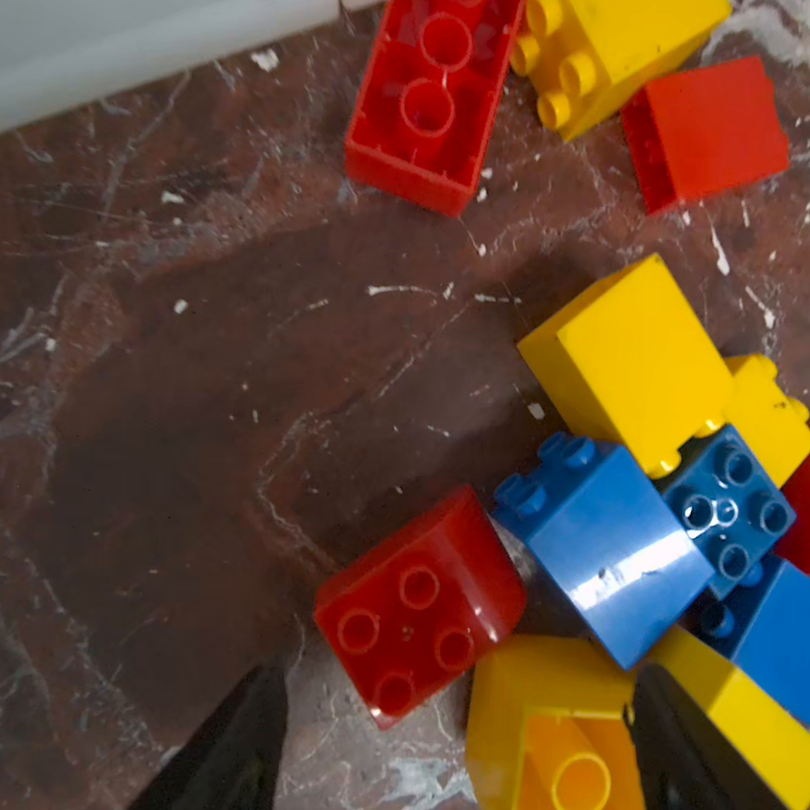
Query: If the goal is clearance from the yellow block @ [779, 748], is the correct sideways move for the gripper right or left?
Result: left
Query: Express, in the camera's frame, the shift needed to bring the long red lego @ [420, 132] to the location of the yellow lego @ [626, 3]: left/right, up/down, forward/back.
Result: right 49 millimeters, up 29 millimeters and forward 0 millimeters
Query: Looking from the yellow lego @ [626, 3] in the image, is the yellow block @ [779, 748] up or down?
Result: down
